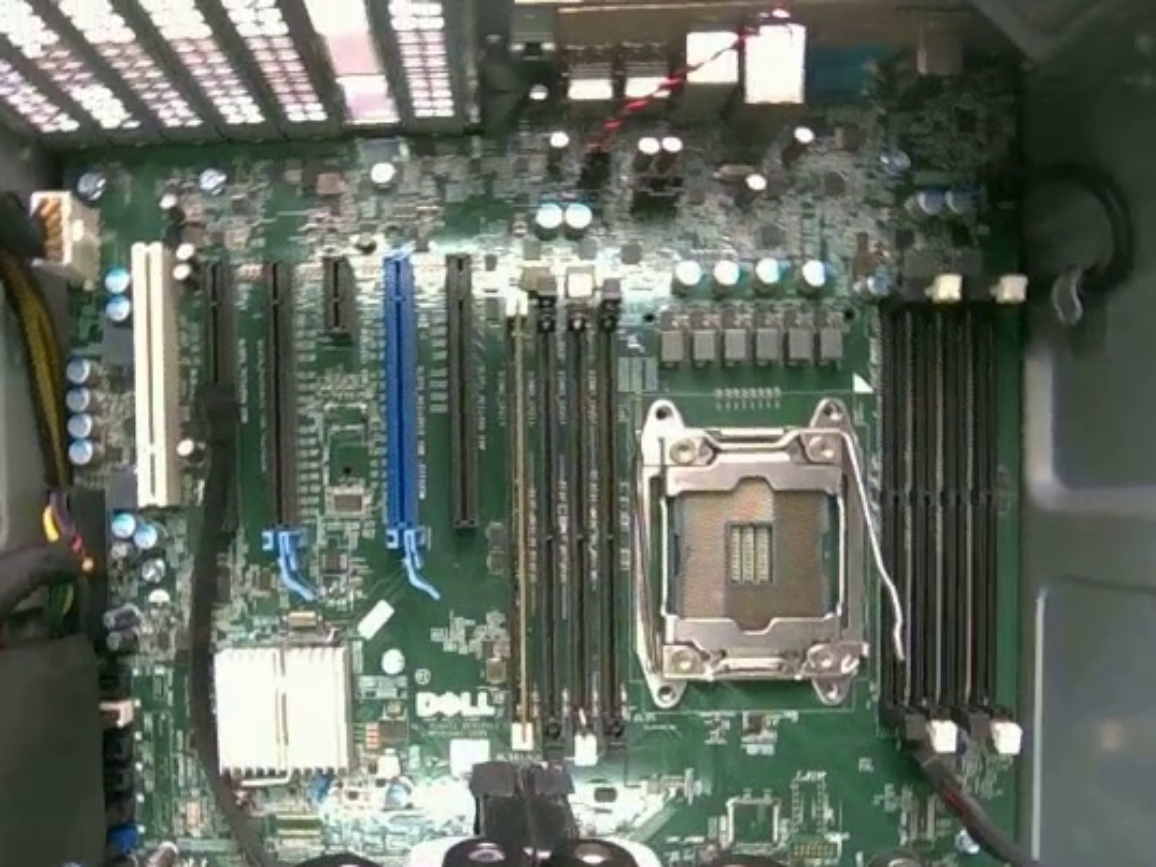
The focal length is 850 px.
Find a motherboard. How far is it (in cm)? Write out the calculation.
Position in the image: (631, 439)
Edges: (106, 495), (1014, 495)
Apparent size = 1014 - 106 = 908 px
True size: about 30.9 cm
Distance from the camera = focal length * true size / apparent size = 850 * 30.9 / 908 = 28.9 cm
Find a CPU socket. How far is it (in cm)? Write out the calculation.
Position in the image: (750, 558)
Edges: (751, 429), (751, 678)
Apparent size = 678 - 429 = 249 px
True size: about 8.3 cm
Distance from the camera = focal length * true size / apparent size = 850 * 8.3 / 249 = 28.3 cm
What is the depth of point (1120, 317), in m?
0.245
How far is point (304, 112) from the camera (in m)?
0.269
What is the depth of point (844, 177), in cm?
28.2
